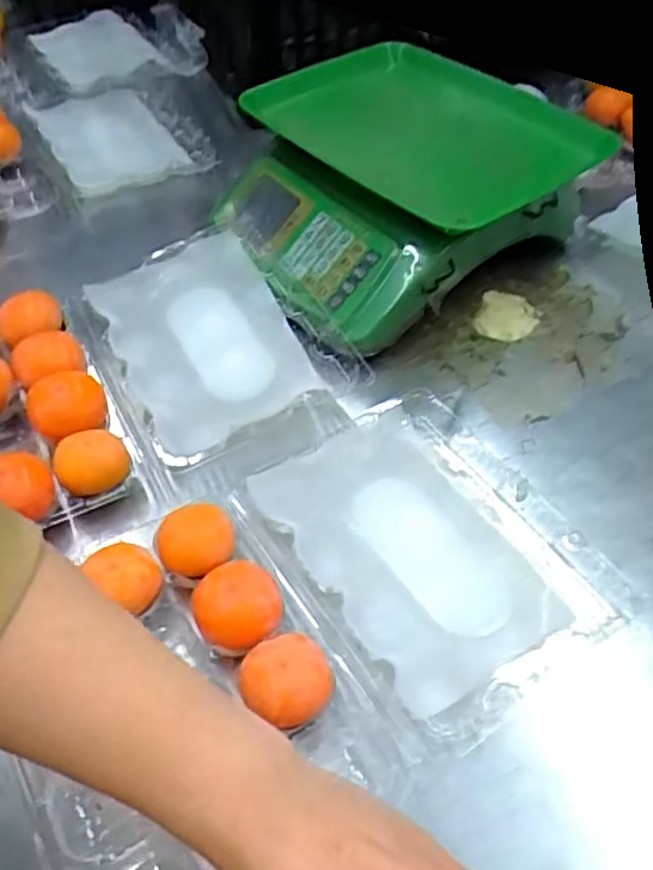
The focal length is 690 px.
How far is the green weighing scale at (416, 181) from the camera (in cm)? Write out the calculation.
Endpoints: (286, 299), (585, 117)
True size ≈ 32.7 cm
Apparent size = sqrt((585 - 286)^2 + (299 - 117)^2) = 350 px
Distance from the camera = focal length * true size / apparent size = 690 * 32.7 / 350 = 64.5 cm
